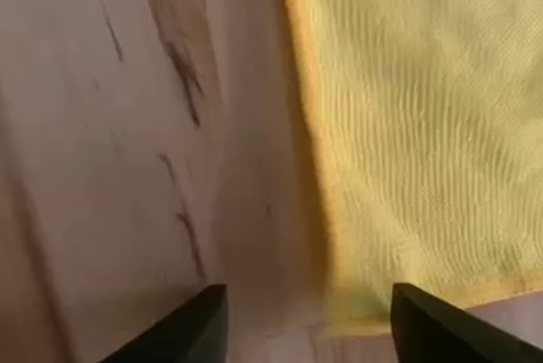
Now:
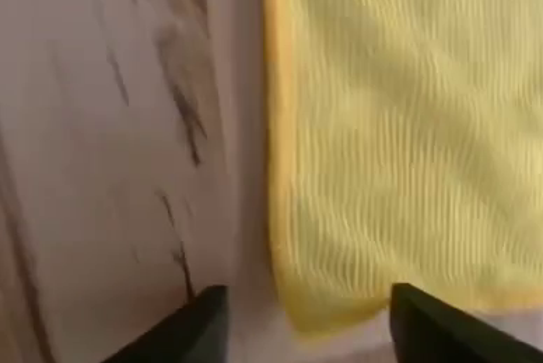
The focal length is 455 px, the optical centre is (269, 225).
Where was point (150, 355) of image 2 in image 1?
on the gripper
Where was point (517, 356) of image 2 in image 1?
on the gripper
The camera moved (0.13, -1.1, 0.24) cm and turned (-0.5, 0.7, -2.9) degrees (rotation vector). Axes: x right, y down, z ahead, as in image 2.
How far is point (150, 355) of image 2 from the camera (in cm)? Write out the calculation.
Match in image 1: it moves with the camera, so can't triangulate
Estimated depth ≈ 6.9 cm
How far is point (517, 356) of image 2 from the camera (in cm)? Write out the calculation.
Match in image 1: it moves with the camera, so can't triangulate
Estimated depth ≈ 6.9 cm
